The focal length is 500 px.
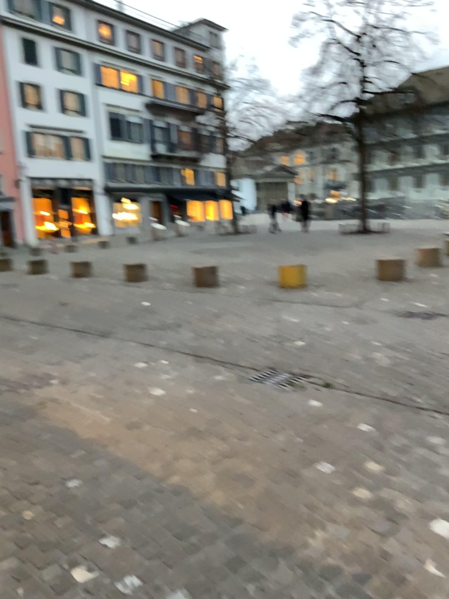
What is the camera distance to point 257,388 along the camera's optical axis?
4203mm

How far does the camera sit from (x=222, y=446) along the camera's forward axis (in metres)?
3.13

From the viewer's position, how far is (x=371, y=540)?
214 cm

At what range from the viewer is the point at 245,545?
7.04 feet

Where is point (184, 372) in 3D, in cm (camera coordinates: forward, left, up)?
(474, 37, -75)

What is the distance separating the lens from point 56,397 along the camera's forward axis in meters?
4.15

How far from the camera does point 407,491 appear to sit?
2500 millimetres

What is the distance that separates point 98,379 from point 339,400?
219 centimetres

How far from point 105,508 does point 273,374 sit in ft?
7.66

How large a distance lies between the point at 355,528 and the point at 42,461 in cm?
186

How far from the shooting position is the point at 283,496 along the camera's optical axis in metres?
2.52

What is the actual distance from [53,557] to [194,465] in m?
0.95

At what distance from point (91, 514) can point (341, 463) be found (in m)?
1.37

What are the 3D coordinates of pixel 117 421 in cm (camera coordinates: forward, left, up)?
(360, 77, -92)

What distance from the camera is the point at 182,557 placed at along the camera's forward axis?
6.84ft

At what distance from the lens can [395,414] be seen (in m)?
3.49

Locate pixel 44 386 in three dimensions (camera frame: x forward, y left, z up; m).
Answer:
(4.47, 1.60, -0.83)
